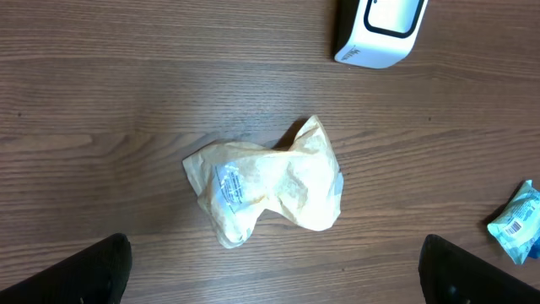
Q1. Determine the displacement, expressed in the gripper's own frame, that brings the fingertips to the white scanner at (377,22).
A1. Right by 12.6 centimetres / up by 6.9 centimetres / forward by 28.9 centimetres

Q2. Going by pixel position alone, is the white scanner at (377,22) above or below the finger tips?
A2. Above

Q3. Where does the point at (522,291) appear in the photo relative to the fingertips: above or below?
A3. Below

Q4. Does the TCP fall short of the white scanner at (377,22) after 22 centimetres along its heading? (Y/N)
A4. Y

